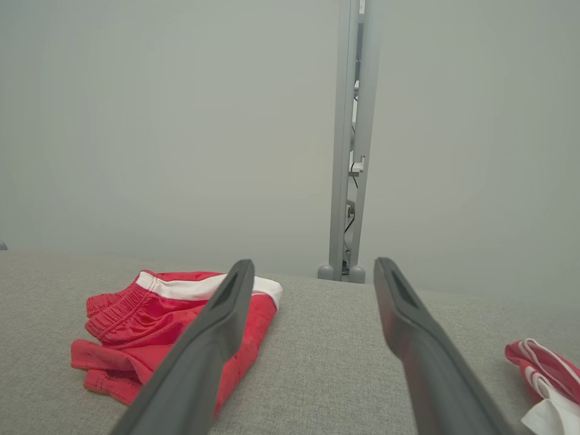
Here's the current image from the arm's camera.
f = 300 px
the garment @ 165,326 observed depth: 242 millimeters
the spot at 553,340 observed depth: 282 millimeters
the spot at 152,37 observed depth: 637 millimeters
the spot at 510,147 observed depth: 554 millimeters
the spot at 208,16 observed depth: 606 millimeters
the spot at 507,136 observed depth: 550 millimeters
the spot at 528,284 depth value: 609 millimeters
